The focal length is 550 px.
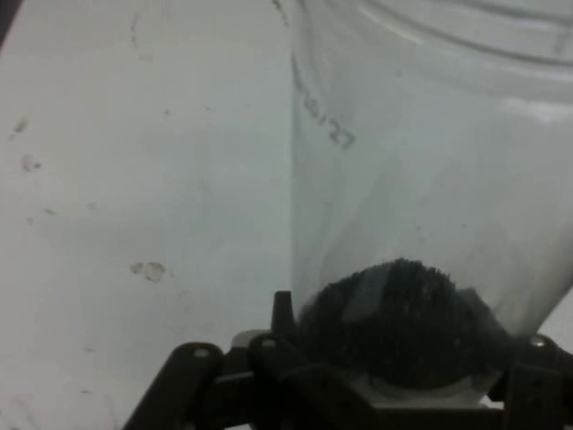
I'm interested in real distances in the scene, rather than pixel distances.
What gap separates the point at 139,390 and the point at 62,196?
0.466 ft

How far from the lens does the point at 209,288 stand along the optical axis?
0.322 meters

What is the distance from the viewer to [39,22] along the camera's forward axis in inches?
17.88

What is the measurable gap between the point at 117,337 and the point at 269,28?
0.861ft

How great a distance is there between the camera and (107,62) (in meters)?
0.426

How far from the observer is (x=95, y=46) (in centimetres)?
43.6

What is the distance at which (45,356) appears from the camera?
306 mm

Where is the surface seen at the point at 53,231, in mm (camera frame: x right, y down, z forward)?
(-145, 10, 348)

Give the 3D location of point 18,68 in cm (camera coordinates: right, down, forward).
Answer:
(-20.4, -11.2, 42.8)

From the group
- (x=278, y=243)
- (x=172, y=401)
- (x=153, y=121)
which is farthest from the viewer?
(x=153, y=121)

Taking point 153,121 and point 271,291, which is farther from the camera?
point 153,121

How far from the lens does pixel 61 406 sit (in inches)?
11.49

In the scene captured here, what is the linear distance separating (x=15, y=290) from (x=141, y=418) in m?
0.260

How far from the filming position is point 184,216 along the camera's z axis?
0.349 meters

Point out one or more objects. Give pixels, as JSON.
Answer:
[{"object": "jar", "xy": [432, 199]}]

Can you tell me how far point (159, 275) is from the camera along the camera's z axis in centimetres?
32.9

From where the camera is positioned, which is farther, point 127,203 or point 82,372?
point 127,203

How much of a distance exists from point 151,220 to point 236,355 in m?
0.228
